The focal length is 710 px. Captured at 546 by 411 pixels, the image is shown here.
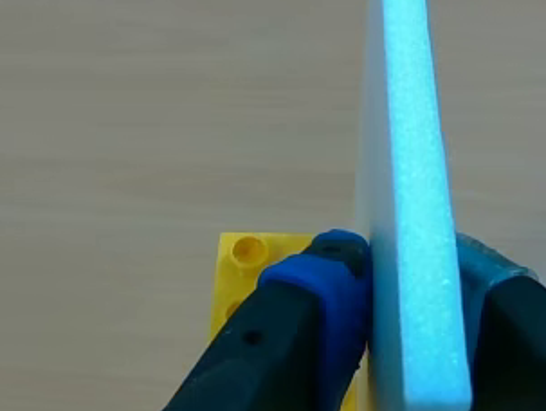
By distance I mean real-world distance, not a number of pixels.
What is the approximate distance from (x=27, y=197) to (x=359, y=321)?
20.5 centimetres

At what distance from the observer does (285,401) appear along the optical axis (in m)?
0.086

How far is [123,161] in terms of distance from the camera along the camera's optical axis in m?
0.290

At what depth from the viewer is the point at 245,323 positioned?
3.58 inches

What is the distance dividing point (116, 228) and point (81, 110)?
0.067m

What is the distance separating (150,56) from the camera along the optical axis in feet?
1.084

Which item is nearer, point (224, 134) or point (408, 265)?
point (408, 265)

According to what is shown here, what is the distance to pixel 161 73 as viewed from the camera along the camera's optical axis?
32.3 cm

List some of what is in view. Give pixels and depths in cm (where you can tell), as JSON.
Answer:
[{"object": "yellow brick", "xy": [242, 276]}, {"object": "white foam card", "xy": [406, 200], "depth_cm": 8.6}]

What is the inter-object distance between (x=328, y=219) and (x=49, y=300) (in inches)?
4.08

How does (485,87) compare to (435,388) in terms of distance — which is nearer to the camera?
(435,388)

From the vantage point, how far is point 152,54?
33.1 centimetres

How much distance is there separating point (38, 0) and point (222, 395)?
32.6 cm

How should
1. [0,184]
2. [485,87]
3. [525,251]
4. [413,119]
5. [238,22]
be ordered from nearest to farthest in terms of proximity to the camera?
[413,119] < [525,251] < [0,184] < [485,87] < [238,22]

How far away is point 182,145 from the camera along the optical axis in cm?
29.5

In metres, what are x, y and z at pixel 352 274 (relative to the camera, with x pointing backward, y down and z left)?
(-0.106, 0.010, -0.012)

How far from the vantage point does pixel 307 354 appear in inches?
3.69

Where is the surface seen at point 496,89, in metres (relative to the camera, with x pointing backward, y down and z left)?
(-0.312, -0.052, -0.100)
